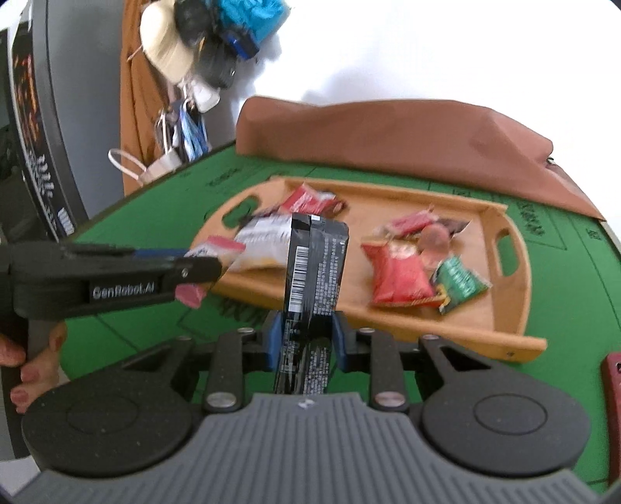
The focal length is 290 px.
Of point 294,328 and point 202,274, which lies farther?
point 202,274

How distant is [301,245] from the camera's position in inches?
4.56

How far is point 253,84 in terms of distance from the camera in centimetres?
109.6

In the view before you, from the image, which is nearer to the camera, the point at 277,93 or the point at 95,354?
the point at 95,354

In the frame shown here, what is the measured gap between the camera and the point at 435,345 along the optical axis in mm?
81

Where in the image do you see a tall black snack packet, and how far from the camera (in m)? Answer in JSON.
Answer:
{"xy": [313, 263], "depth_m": 0.118}

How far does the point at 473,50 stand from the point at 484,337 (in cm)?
94.3

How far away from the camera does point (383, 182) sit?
0.503 m

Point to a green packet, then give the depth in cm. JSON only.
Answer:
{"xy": [462, 282], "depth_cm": 23.4}

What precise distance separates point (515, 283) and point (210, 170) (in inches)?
25.67

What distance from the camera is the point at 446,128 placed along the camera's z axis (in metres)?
0.515

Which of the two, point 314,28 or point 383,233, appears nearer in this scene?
point 383,233

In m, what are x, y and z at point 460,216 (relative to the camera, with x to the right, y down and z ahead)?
(0.213, -0.042, 0.360)

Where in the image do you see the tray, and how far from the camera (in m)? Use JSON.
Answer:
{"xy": [387, 208], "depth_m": 0.393}

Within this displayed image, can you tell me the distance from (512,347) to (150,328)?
0.328 m

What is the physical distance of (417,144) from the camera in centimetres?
51.8

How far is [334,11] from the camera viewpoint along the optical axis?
30.73 inches

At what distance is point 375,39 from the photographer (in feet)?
2.598

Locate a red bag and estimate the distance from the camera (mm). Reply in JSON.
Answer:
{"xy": [399, 272], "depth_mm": 229}

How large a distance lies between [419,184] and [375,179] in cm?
8.3

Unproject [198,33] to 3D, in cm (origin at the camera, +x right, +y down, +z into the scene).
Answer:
(-33.9, -66.8, 67.3)
